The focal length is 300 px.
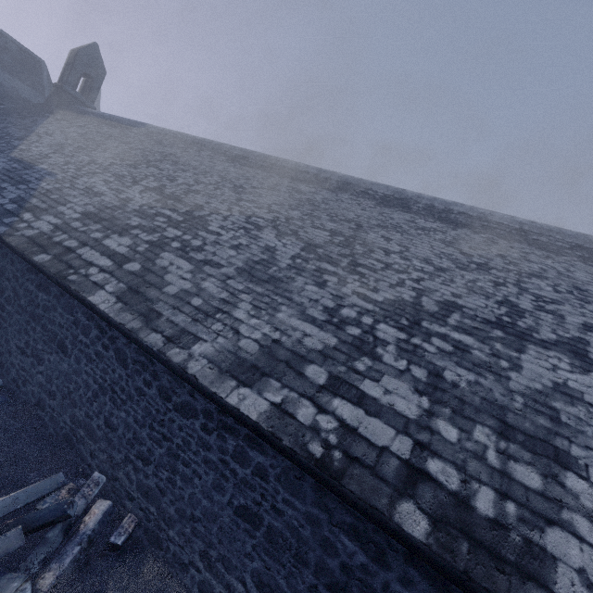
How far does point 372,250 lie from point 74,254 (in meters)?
6.71

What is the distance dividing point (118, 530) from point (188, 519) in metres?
1.07

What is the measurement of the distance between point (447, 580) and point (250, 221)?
299 inches

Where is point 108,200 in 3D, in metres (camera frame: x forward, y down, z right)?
(8.46, -2.74, -5.35)

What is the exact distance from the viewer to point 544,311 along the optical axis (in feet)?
18.7

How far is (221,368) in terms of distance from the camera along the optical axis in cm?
434

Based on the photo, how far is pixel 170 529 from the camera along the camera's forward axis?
4.24 metres

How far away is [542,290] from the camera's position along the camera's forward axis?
246 inches

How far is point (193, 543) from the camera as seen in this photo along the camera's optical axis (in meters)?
4.07

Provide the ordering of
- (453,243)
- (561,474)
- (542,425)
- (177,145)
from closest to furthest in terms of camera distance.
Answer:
(561,474) < (542,425) < (453,243) < (177,145)

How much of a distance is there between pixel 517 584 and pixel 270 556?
2585 mm

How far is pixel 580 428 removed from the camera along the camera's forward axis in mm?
3842

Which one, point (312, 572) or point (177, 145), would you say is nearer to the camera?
point (312, 572)

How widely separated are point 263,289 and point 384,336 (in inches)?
95.6

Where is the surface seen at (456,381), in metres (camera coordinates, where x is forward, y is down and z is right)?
(4.32, 1.24, 2.33)

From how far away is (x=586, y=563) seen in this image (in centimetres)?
284

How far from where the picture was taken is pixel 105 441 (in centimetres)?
497

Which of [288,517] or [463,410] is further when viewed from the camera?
[463,410]

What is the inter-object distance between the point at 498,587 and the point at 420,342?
292 centimetres

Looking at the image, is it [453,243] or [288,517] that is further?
[453,243]

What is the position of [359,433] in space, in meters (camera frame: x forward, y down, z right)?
(3.71, 1.71, 0.78)

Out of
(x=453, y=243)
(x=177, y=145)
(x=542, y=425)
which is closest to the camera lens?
(x=542, y=425)

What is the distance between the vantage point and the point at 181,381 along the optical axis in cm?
454
